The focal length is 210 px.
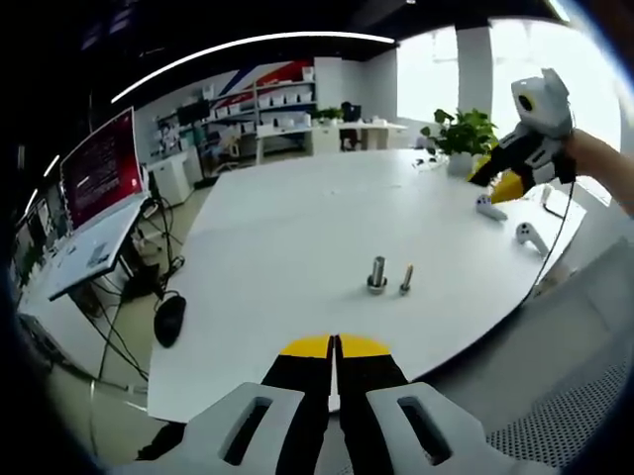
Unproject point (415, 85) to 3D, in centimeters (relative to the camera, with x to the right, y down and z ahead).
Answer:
(159.3, -288.0, 287.9)

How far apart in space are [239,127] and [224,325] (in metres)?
5.56

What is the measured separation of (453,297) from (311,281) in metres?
0.26

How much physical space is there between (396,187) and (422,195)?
0.10 m

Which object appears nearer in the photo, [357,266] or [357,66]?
[357,266]

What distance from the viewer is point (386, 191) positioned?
27.38 inches

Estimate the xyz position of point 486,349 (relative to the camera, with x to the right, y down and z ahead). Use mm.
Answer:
(253, 177, 233)

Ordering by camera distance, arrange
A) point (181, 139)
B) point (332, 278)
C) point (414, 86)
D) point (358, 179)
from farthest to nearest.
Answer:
point (181, 139) → point (414, 86) → point (358, 179) → point (332, 278)

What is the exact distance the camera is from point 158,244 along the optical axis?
1.82m

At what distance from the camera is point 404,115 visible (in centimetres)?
348.9

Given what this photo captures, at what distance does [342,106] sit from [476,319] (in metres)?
4.33

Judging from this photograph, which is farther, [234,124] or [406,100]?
[234,124]

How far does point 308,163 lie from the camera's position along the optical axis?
103.3 cm

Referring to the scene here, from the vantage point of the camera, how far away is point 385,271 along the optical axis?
1.274ft

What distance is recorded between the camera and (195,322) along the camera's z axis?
0.30m

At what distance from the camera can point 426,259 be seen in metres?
0.41

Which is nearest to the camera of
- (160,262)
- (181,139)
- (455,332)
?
(455,332)

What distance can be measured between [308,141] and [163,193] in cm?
265.9

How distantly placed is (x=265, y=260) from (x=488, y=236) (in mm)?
579

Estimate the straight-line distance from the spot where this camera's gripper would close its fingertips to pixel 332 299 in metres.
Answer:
0.23

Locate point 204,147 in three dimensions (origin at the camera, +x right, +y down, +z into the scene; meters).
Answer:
(-2.758, -2.037, 3.702)

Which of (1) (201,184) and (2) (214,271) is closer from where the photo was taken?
(2) (214,271)

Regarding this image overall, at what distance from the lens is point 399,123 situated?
373.2cm

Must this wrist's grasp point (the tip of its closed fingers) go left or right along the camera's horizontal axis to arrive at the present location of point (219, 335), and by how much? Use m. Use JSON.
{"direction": "left", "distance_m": 0.178}

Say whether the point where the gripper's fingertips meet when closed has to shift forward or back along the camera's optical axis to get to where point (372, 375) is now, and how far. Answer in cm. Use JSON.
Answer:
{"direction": "back", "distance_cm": 5.9}

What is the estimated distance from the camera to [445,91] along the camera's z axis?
2303mm

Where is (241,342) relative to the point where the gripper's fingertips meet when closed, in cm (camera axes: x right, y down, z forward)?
(-13.5, 10.8, 15.3)
